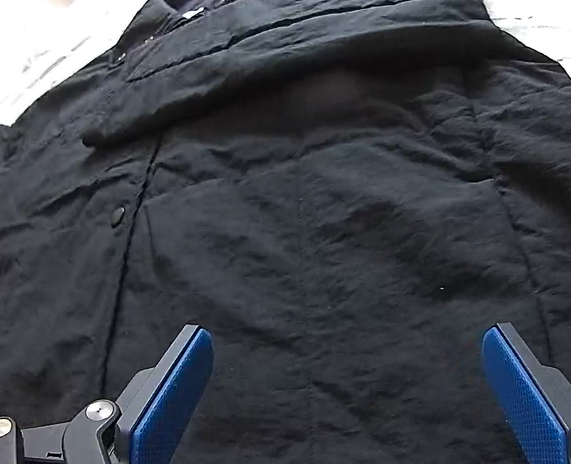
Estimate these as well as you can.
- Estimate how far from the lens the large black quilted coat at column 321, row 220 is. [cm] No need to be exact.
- The camera is 20 cm from the large black quilted coat at column 321, row 220.
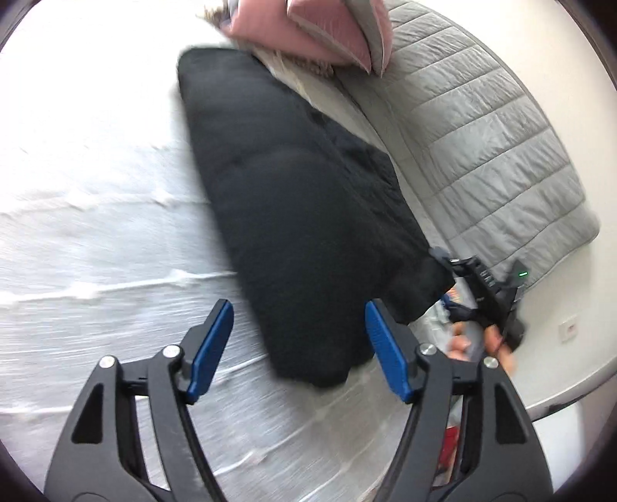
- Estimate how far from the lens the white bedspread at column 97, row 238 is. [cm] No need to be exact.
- The camera is 12 cm from the white bedspread at column 97, row 238.
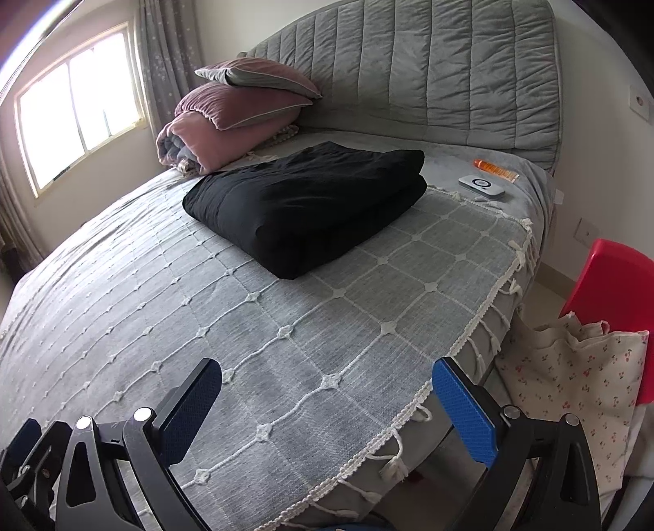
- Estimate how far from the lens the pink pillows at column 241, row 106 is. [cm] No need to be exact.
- The camera is 68 cm from the pink pillows at column 241, row 106.
